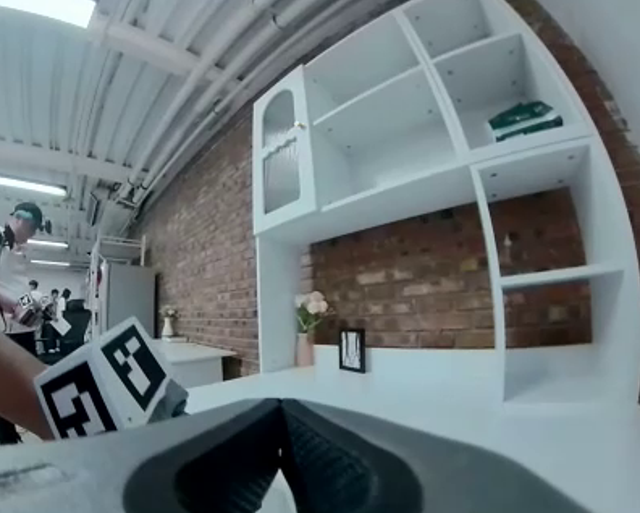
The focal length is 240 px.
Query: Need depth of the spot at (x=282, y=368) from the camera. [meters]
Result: 0.900 m
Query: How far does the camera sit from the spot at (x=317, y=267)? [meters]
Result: 1.135 m
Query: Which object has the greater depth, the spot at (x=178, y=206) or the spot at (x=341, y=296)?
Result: the spot at (x=178, y=206)
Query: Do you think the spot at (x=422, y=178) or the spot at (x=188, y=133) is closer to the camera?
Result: the spot at (x=422, y=178)
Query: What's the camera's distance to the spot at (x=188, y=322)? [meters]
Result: 1.895 m
